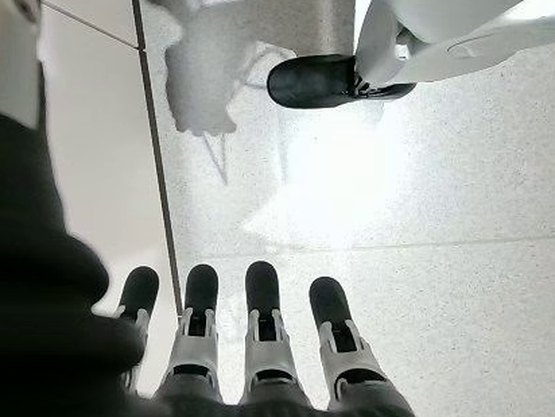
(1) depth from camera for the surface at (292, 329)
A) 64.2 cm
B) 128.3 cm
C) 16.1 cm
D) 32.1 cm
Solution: A) 64.2 cm
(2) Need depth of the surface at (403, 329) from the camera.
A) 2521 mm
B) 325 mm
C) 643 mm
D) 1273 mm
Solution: C) 643 mm
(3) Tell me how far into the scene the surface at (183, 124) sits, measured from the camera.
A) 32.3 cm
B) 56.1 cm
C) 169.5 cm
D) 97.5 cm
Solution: B) 56.1 cm
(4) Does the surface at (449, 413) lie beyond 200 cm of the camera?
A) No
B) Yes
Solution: A) No
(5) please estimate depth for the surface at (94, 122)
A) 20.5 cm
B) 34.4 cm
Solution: B) 34.4 cm
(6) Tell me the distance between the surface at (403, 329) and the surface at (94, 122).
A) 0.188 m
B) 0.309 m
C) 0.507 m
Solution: C) 0.507 m
